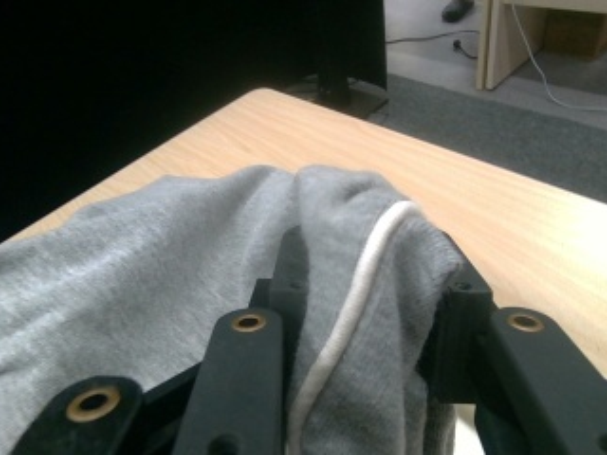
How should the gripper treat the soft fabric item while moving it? Hold it firmly but gently, and lift it slowly so that it doesn't slip or snag.
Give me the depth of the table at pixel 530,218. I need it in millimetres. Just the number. 324
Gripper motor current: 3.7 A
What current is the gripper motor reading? 3.7 A
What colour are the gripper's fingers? Black or very dark grey
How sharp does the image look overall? It looks somewhat soft and grainy, without crisp fine detail.
